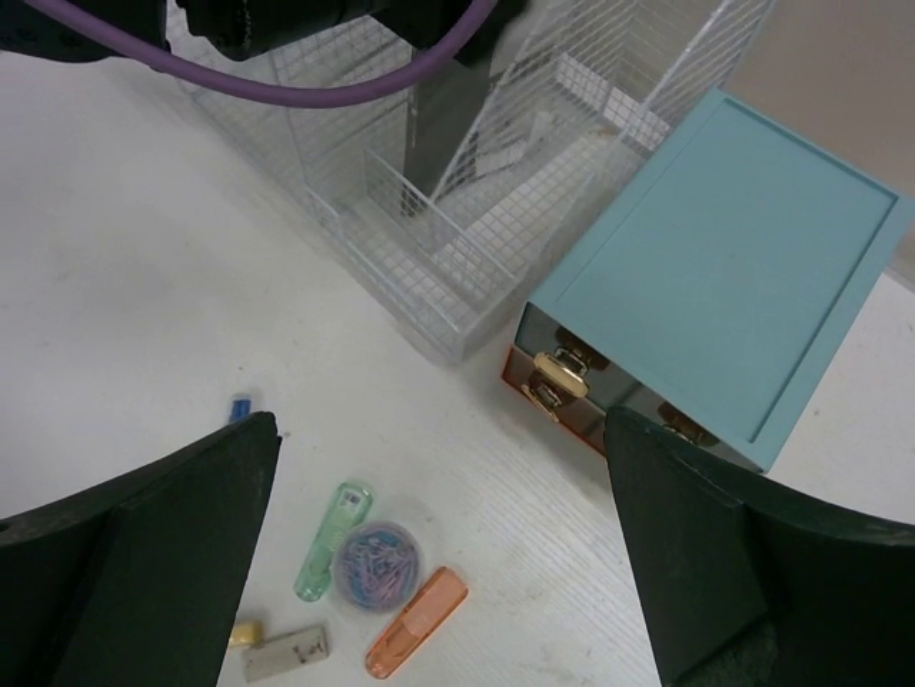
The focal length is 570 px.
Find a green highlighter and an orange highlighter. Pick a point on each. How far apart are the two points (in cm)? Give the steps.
Green highlighter: at (332, 541), depth ≈ 40.3 cm
Orange highlighter: at (416, 621), depth ≈ 38.7 cm
Difference in the image plane ≈ 7.9 cm
Depth difference = 40.3 - 38.7 = 1.6 cm
Total distance = √(difference in the image plane² + depth difference²) = √(7.9² + 1.6²) = 8.1 cm
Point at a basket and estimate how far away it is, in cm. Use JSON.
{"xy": [429, 272], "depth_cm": 50.4}
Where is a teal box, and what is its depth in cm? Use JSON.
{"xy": [729, 244], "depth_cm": 35.7}
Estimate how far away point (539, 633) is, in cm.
39.8
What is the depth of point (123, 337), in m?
0.468
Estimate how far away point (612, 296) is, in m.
0.339
